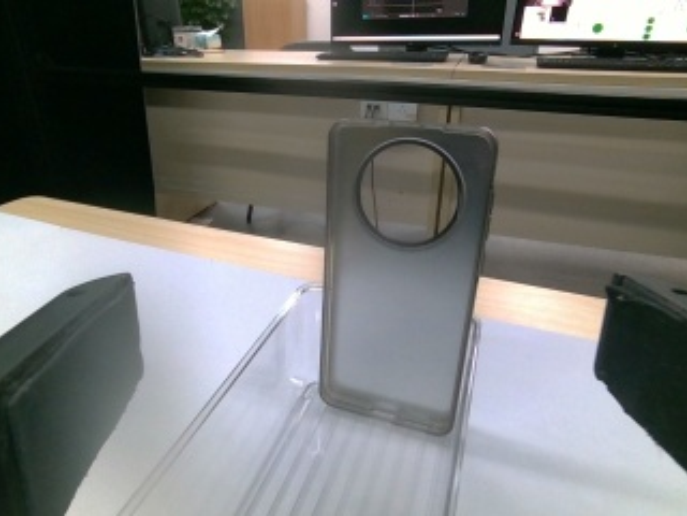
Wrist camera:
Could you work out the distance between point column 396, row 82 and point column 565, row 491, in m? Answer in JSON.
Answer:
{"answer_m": 0.920}
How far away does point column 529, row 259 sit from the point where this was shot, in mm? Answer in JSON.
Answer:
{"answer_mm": 1861}
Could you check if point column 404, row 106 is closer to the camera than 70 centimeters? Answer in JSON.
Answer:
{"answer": false}
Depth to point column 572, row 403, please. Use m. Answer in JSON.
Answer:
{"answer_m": 0.284}
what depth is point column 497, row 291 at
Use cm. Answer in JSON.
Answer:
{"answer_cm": 43.8}
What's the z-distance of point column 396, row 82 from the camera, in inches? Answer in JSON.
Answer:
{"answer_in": 39.8}
